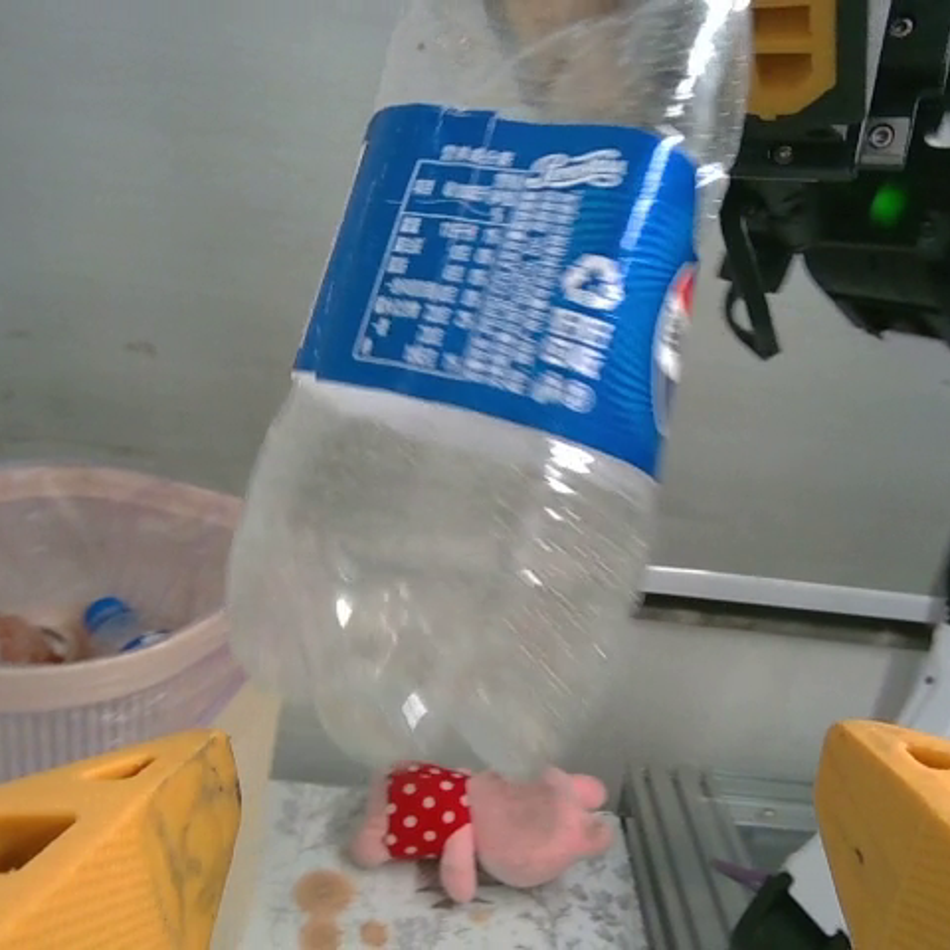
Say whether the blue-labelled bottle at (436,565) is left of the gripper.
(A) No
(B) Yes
B

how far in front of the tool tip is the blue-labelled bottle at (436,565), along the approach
1.0 cm

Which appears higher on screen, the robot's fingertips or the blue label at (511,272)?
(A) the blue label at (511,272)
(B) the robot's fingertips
A

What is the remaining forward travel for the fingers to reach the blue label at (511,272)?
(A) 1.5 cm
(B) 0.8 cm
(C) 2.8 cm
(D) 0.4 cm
C

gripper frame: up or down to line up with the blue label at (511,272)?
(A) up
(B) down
A

